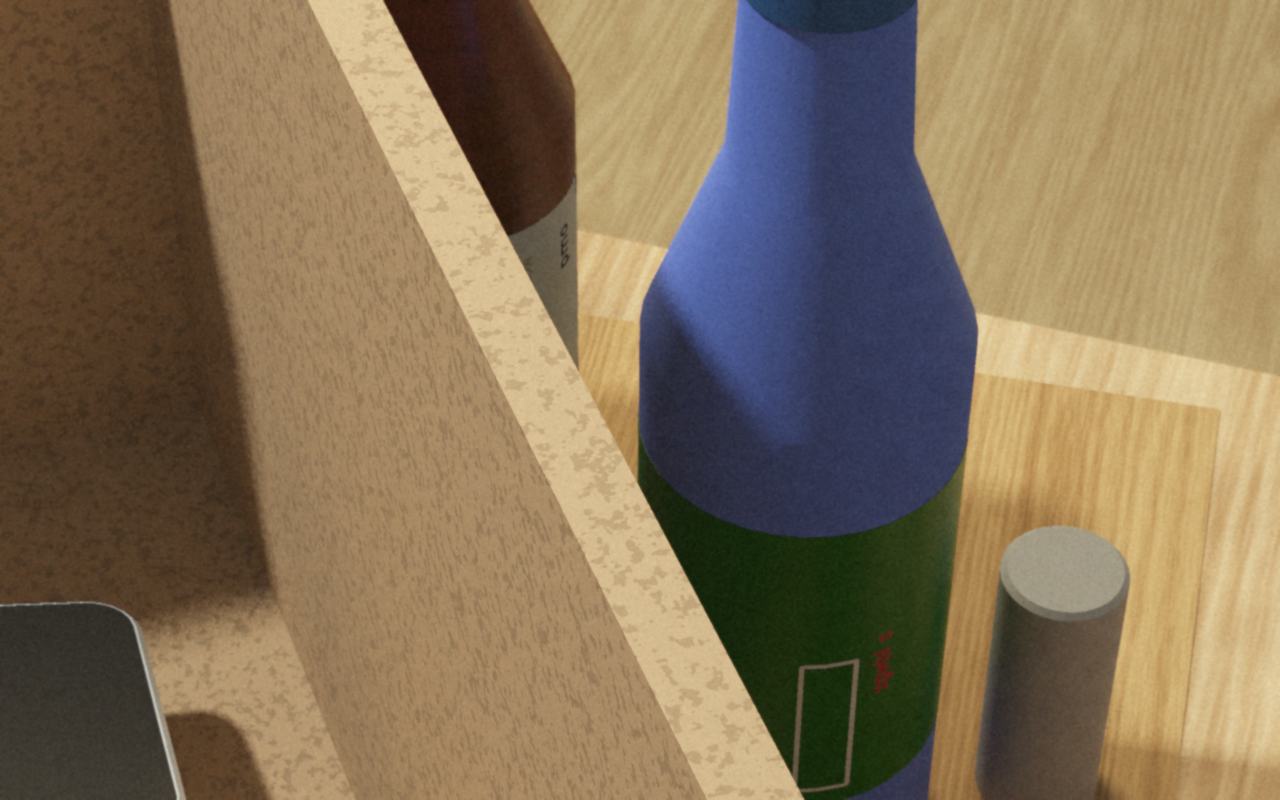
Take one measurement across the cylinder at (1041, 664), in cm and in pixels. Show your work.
True size ~ 2.5 cm
Edge pixels: (989, 658), (1114, 674)
Apparent size = sqrt((1114 - 989)**2 + (674 - 658)**2) = 126 px
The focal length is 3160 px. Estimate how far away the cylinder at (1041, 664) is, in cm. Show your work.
Depth = focal length * true size / apparent size = 3160 * 2.5 / 126 = 62.7 cm
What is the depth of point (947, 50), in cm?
193.7
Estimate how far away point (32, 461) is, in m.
0.723
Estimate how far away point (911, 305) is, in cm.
53.4
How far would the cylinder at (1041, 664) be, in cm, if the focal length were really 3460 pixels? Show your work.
Depth = focal length * true size / apparent size = 3460 * 2.5 / 126 = 68.7 cm
